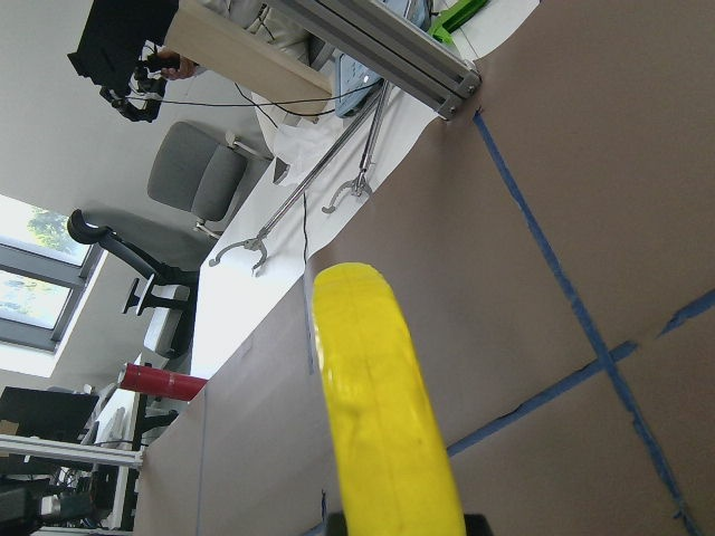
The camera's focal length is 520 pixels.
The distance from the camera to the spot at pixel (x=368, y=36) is 21.8 inches.
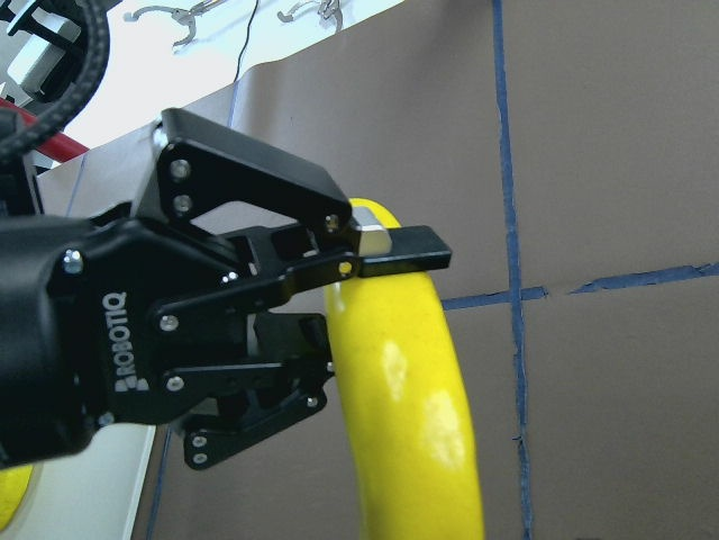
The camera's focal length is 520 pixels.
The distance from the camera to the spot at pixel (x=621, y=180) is 16.1 inches.
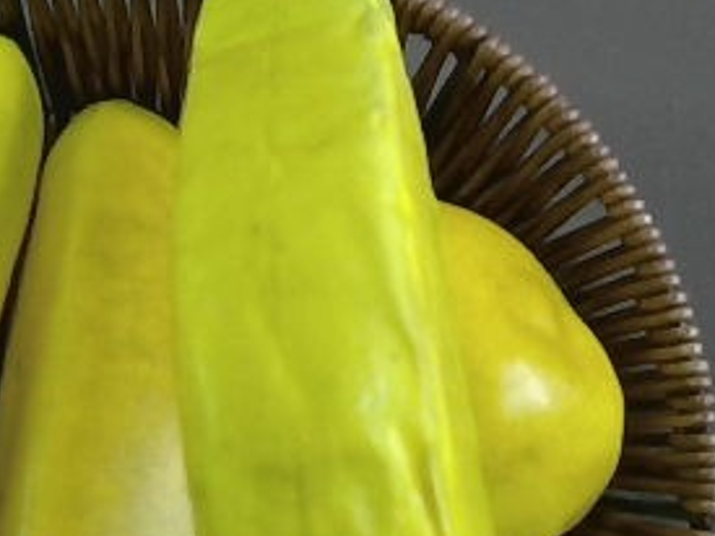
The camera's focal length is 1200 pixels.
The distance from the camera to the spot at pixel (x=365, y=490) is 4.7 inches.
